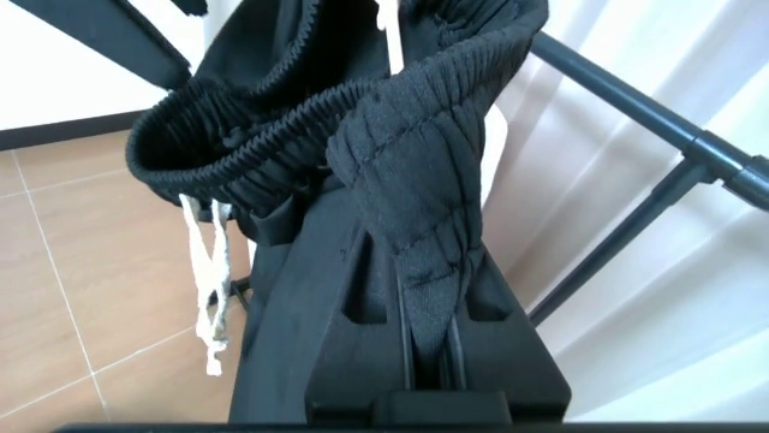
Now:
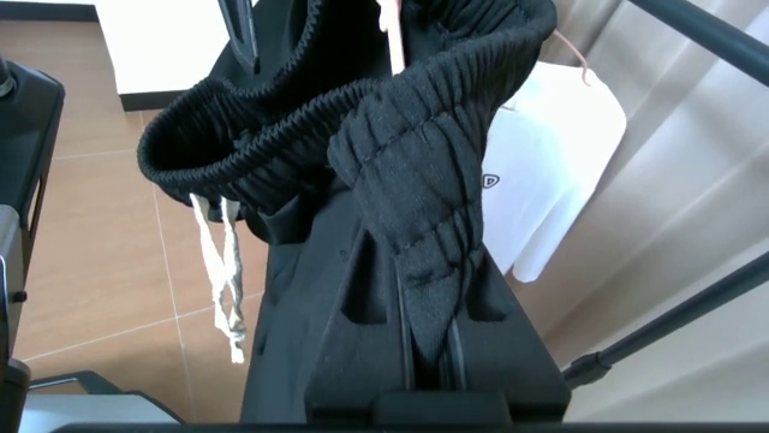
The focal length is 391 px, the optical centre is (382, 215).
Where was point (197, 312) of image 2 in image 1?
[115, 364]
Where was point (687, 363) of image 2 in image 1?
[587, 324]
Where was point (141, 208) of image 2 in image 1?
[30, 260]
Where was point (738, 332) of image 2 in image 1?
[619, 291]
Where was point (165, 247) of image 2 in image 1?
[67, 298]
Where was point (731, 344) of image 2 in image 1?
[616, 302]
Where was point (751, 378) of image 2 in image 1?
[633, 327]
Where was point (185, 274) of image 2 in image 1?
[96, 325]
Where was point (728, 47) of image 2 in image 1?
[566, 66]
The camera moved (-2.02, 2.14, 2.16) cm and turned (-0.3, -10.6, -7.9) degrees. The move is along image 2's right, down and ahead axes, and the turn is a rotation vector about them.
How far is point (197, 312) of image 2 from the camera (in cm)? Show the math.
Same point in image 1: (115, 364)
Lens distortion: small
With the camera's turn undone = (115, 364) rotated by (0.3, 10.6, 7.9) degrees = (195, 317)
Parallax in y = 317 − 312 = 5 px, too small to triangulate
Estimated depth ≈ 124.5 cm
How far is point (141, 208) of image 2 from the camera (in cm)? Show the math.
Same point in image 1: (30, 260)
Lens distortion: small
With the camera's turn undone = (30, 260) rotated by (0.3, 10.6, 7.9) degrees = (141, 214)
Parallax in y = 214 − 208 = 6 px, too small to triangulate
Estimated depth ≈ 143.5 cm
